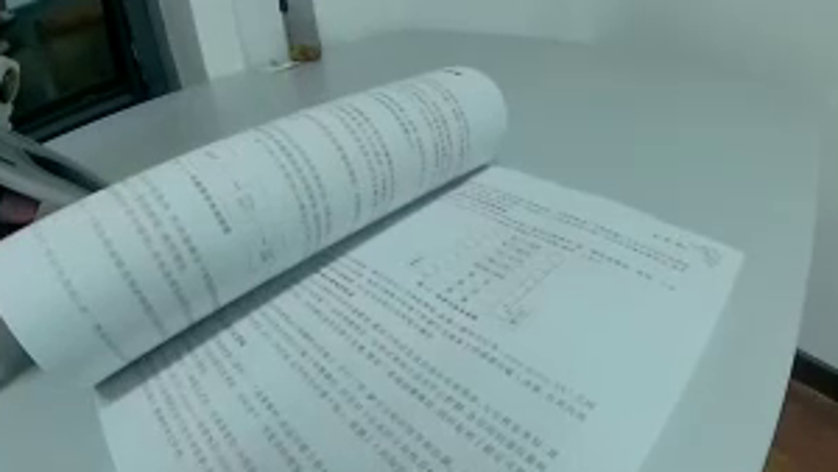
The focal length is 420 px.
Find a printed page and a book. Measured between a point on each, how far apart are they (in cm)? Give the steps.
Printed page: pixel (104, 280), depth ~ 14.1 cm
Book: pixel (328, 294), depth ~ 20.0 cm
Gap across the image ~ 7.8 cm
Depth gap = 20.0 - 14.1 = 5.9 cm
Straight-line distance = sqrt(gap across the image**2 + depth gap**2) = sqrt(7.8**2 + 5.9**2) = 9.8 cm
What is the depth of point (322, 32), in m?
0.942
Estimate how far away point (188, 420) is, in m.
0.148
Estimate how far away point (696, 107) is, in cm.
40.8
